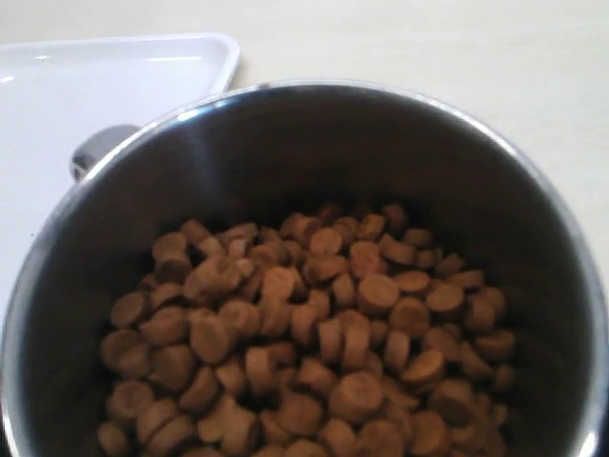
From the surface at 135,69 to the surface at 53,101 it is 2.4 inches.
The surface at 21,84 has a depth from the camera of 14.0 inches.
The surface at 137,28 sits 15.3 inches from the camera.
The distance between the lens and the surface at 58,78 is 13.9 inches.
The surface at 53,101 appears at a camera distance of 13.1 inches.
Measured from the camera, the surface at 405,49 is 12.3 inches away.
